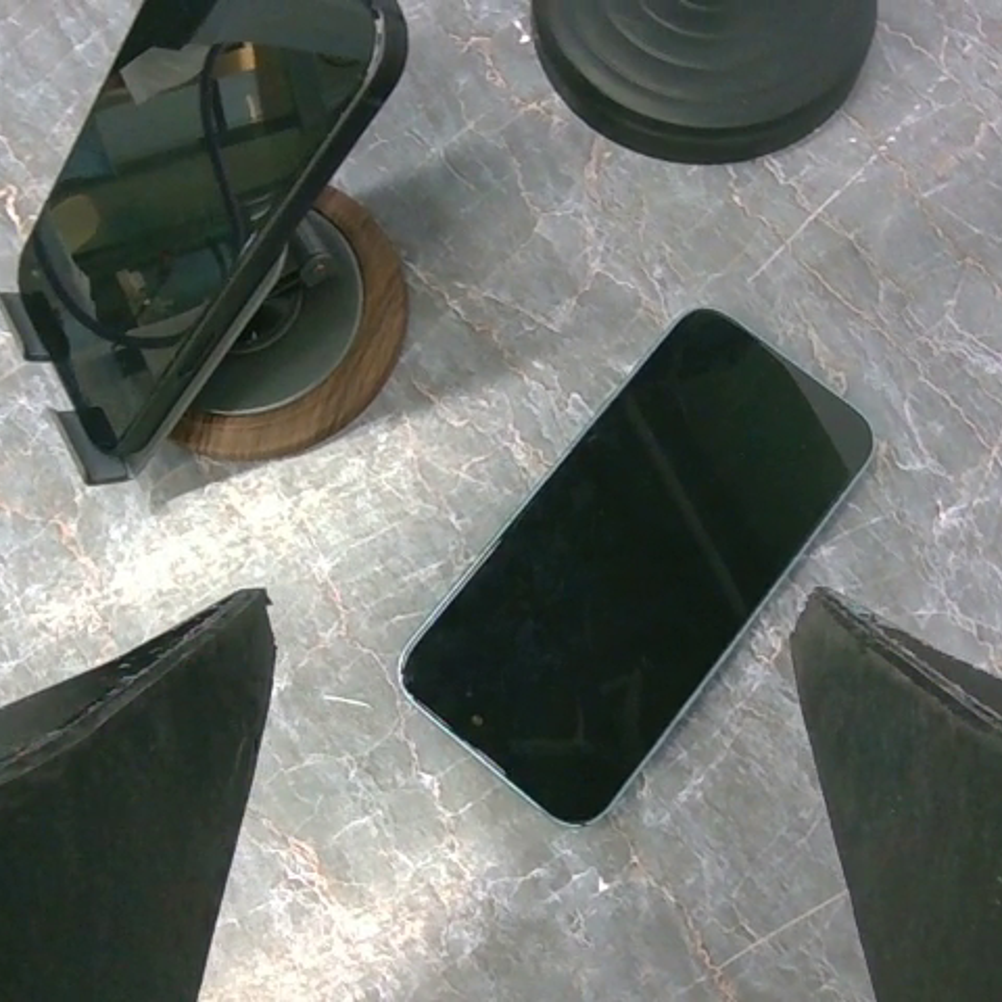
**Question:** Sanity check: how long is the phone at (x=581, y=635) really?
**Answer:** 5.7 inches

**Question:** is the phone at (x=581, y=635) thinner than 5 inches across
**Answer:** yes

